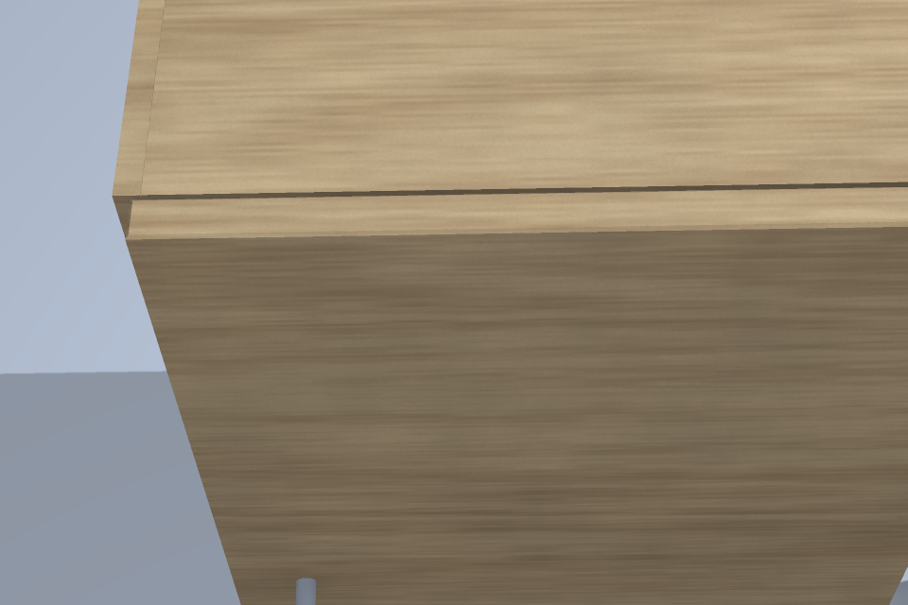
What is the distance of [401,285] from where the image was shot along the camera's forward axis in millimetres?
488

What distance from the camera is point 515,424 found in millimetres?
557

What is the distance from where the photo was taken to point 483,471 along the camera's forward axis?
585mm

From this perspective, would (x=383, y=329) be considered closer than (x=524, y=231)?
No

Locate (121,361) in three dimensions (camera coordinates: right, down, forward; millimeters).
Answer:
(-223, 40, 1116)

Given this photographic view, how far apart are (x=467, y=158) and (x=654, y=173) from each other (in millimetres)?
54

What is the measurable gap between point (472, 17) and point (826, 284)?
0.134 metres

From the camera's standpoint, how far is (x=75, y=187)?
1.199m

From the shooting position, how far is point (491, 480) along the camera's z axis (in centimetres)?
59.1

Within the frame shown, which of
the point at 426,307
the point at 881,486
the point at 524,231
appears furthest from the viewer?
the point at 881,486

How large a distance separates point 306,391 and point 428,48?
11.8cm

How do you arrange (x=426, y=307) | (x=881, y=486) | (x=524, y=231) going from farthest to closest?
(x=881, y=486), (x=426, y=307), (x=524, y=231)

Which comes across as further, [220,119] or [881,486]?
[881,486]

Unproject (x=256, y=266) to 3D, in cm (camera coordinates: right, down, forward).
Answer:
(-5.7, -1.1, 48.0)

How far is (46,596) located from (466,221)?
643 millimetres

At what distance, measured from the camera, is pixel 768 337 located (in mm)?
513

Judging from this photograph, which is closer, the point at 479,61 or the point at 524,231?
the point at 524,231

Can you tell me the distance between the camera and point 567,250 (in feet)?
1.556

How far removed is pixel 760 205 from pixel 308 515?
0.745ft

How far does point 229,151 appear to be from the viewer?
0.484 m

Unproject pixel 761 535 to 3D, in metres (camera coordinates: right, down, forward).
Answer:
(0.116, 0.088, 0.629)

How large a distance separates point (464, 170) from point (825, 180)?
0.103 m

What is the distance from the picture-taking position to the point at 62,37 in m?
1.282
